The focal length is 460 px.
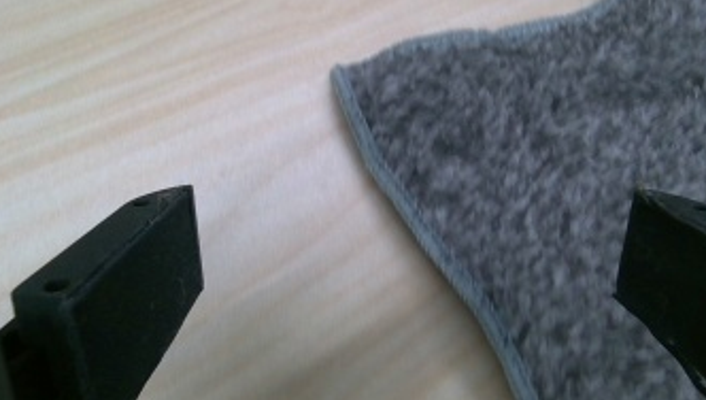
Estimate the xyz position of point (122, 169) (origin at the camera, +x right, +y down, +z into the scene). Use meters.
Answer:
(-0.066, -0.009, 0.132)

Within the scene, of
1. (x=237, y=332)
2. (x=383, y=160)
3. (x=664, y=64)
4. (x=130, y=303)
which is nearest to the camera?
(x=130, y=303)

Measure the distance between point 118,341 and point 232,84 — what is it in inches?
3.77

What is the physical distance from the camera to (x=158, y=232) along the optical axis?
79 mm

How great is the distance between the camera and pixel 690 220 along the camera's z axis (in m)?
0.08

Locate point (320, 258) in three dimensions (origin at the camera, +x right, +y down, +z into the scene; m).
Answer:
(-0.009, 0.016, 0.128)

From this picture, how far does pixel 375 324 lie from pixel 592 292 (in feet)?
0.21

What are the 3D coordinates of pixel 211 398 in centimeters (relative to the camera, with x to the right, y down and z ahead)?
(-3.4, 4.8, 11.4)

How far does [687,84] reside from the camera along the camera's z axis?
6.35 inches

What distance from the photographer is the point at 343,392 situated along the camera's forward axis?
0.384ft

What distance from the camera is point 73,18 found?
14.8 centimetres

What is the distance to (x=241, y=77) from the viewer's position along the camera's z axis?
5.76 inches

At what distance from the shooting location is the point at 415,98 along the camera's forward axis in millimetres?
149

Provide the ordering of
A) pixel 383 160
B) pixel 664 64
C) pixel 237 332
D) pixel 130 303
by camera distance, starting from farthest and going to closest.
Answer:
pixel 664 64 > pixel 383 160 > pixel 237 332 > pixel 130 303

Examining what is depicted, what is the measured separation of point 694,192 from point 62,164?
194 mm

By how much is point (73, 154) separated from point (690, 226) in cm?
14.9

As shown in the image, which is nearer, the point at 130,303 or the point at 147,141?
the point at 130,303

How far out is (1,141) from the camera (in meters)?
0.13

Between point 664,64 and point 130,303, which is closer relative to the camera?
point 130,303

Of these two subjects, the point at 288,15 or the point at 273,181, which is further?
the point at 288,15

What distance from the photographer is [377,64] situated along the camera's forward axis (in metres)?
0.15

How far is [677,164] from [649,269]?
86 millimetres
